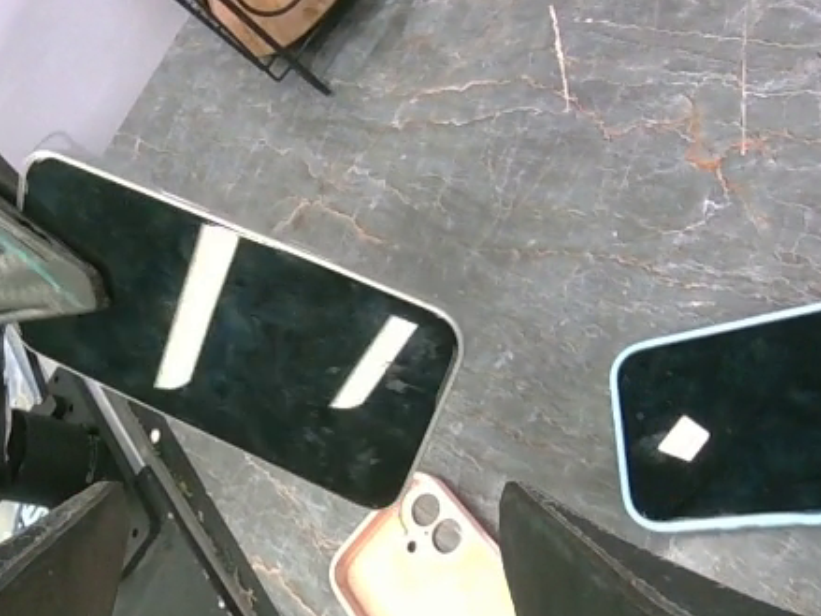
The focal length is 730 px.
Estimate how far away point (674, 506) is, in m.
0.27
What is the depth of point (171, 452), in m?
0.49
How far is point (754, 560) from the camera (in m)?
0.26
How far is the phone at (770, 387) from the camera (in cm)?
26.4
